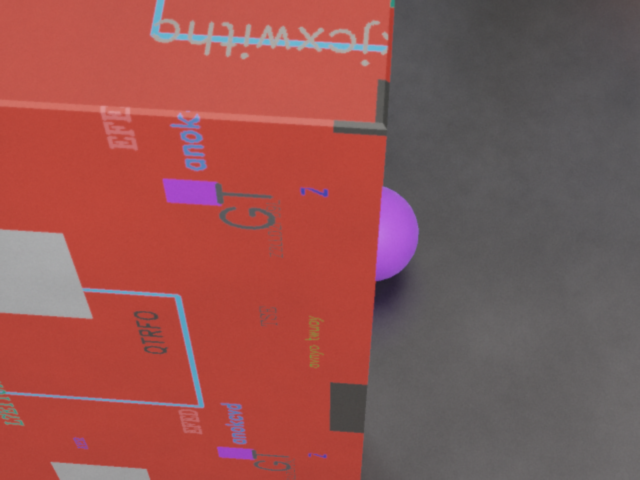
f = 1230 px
**Which of the spot at pixel column 283, row 166 or the spot at pixel column 535, row 254 is the shorter distance from the camera? Tell me briefly.**
The spot at pixel column 283, row 166 is the nearer one.

**From this vantage point, how far off is the spot at pixel column 372, row 470? Tell me briefly.**
The depth is 47.6 cm.

**Depth estimate for the spot at pixel column 157, row 448, please. Tell me briefly.**
The depth is 34.9 cm.

